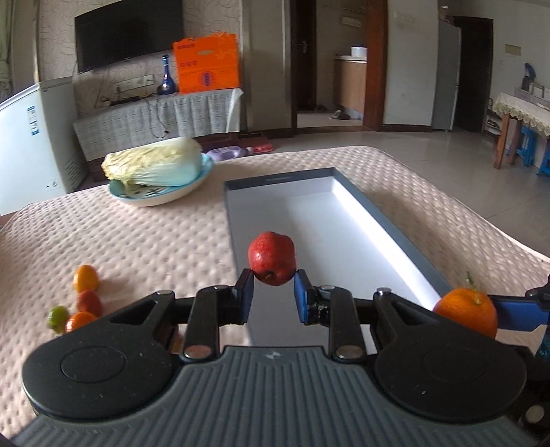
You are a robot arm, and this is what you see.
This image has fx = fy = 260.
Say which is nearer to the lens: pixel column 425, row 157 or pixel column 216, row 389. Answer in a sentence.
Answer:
Of pixel column 425, row 157 and pixel column 216, row 389, the camera is closer to pixel column 216, row 389.
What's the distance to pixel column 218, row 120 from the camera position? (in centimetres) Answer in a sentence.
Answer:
Pixel column 218, row 120 has a depth from the camera of 161.1 cm.
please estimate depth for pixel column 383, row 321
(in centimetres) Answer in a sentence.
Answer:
From the lens, pixel column 383, row 321 is about 7.4 cm away.
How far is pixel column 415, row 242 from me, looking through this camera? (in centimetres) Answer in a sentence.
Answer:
Pixel column 415, row 242 is at a depth of 29.5 cm.
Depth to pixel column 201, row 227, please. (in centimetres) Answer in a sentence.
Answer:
Seen from the camera, pixel column 201, row 227 lies at a depth of 33.9 cm.
